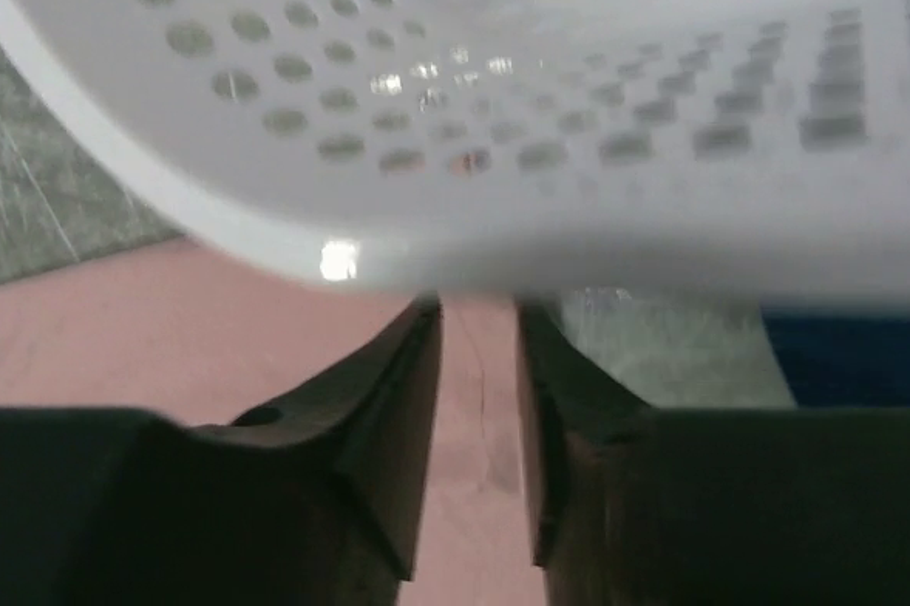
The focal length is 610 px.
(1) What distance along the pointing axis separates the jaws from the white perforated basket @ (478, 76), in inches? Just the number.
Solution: 0.9
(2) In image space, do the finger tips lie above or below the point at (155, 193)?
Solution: below
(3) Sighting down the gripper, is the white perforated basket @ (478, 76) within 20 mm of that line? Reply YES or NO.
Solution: NO
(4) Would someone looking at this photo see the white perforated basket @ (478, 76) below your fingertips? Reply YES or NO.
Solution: NO
